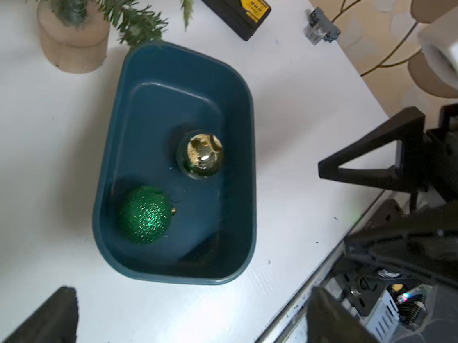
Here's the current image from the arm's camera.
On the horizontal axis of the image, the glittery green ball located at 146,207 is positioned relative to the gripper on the left.
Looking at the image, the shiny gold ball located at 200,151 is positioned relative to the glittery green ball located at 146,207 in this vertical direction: up.
